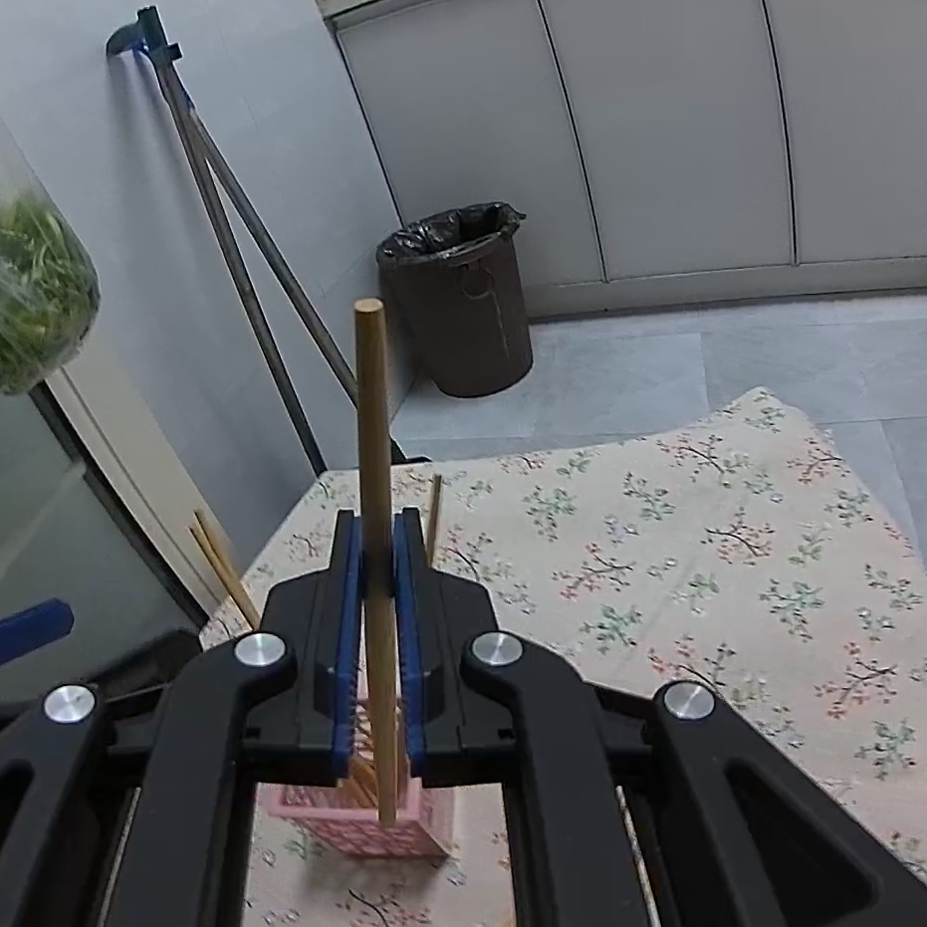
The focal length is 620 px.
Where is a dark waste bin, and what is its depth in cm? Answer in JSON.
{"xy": [447, 268], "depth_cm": 100.7}
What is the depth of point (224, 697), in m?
0.067
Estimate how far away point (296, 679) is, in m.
0.075
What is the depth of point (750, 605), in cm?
34.1
